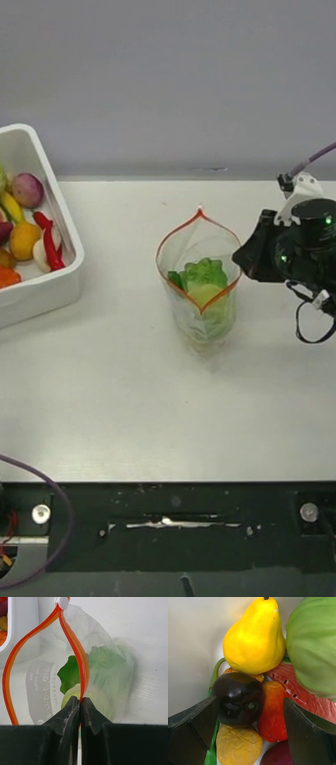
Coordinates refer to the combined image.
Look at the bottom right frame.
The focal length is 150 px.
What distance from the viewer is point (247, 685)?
0.158m

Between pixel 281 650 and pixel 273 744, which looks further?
pixel 273 744

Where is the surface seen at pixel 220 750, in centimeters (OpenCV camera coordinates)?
(-3.7, 8.1, 17.5)

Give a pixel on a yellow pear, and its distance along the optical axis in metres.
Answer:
(254, 639), 0.150 metres

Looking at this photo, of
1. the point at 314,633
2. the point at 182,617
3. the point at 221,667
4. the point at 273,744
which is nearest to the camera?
the point at 314,633

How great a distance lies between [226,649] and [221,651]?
0.178ft

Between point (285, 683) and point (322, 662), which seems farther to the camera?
point (285, 683)

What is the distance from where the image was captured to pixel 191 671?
6.74 inches

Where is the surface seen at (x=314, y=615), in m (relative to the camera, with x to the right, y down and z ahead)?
(0.044, -0.046, 0.106)

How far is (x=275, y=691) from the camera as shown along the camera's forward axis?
187 mm

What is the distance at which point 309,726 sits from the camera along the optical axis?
0.252ft

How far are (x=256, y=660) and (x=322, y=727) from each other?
0.101 metres

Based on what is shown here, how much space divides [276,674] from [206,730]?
12.3 centimetres

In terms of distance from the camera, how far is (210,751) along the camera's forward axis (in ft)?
0.598

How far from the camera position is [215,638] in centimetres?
21.0

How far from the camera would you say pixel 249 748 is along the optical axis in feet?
0.562

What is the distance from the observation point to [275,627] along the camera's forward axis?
145mm

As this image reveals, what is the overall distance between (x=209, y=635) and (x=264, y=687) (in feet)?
0.320
